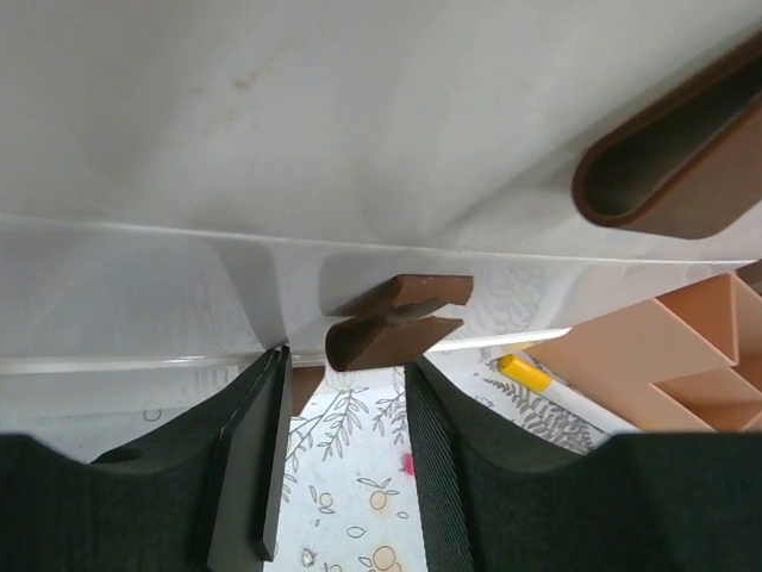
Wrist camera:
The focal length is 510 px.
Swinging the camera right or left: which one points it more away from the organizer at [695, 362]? Left
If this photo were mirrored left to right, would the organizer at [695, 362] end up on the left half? Yes
